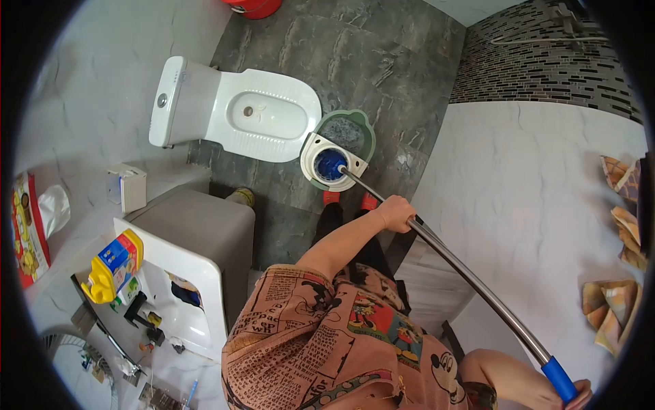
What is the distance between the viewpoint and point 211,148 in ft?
3.574

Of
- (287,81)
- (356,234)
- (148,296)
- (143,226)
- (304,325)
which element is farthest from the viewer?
(143,226)

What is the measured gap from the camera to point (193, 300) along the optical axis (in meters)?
0.596

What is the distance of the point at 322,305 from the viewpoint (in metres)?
0.253

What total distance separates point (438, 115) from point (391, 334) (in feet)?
4.103

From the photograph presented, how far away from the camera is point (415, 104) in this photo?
1.058 m

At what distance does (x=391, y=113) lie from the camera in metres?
1.095

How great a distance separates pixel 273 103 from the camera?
3.214ft

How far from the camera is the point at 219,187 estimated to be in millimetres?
1179

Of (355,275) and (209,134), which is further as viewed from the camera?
(209,134)

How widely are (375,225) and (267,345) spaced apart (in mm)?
377

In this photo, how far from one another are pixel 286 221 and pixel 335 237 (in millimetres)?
943

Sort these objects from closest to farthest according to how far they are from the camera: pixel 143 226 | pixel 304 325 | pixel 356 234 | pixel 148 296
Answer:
pixel 304 325 → pixel 356 234 → pixel 148 296 → pixel 143 226

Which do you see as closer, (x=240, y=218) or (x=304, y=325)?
(x=304, y=325)

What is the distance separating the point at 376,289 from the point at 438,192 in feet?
2.514

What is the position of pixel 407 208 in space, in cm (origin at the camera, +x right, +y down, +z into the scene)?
(18.5, 0.7, 50.0)

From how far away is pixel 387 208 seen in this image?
1.723ft

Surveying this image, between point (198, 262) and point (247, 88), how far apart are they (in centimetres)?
82.1

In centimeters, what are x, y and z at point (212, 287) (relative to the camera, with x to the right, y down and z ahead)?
(-35.2, 23.7, 50.5)

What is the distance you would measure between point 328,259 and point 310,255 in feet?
0.103

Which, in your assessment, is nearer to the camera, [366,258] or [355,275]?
[355,275]

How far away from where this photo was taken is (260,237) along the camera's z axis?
4.389ft

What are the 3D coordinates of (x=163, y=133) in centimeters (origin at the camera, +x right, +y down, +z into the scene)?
(-65.8, -27.9, 58.2)
